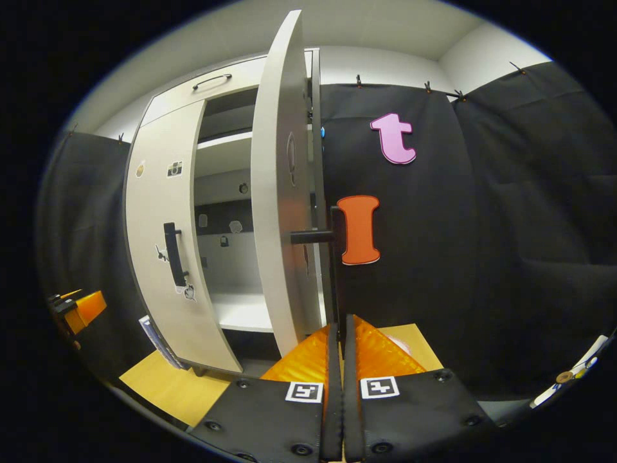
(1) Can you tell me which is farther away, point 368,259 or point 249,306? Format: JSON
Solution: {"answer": "point 368,259"}
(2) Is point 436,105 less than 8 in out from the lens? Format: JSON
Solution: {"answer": false}
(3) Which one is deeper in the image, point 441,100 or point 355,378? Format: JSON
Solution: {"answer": "point 441,100"}
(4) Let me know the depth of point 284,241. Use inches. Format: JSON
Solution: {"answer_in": 4.2}
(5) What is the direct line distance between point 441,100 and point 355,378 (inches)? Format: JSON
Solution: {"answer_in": 21.0}
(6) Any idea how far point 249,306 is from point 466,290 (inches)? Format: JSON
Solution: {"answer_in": 16.5}
